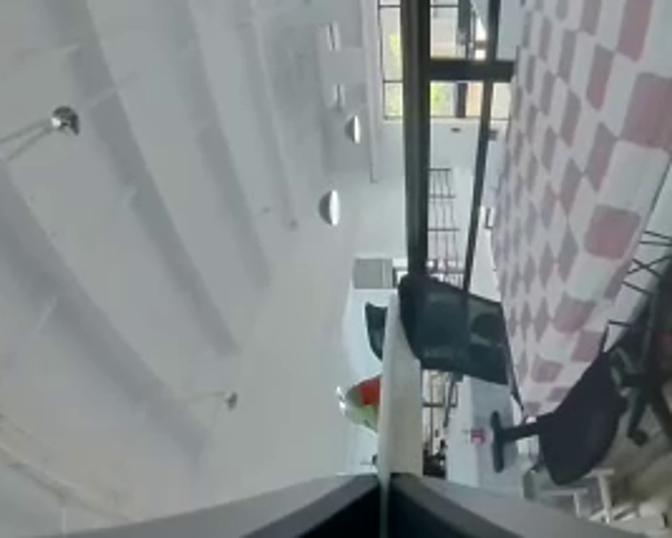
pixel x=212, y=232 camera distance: 4.84 metres
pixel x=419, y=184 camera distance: 1.21 metres
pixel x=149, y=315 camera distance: 3.79 metres
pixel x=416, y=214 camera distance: 1.29 metres
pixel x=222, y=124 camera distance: 4.75 metres
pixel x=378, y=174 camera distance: 7.53 metres
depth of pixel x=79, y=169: 2.95 metres
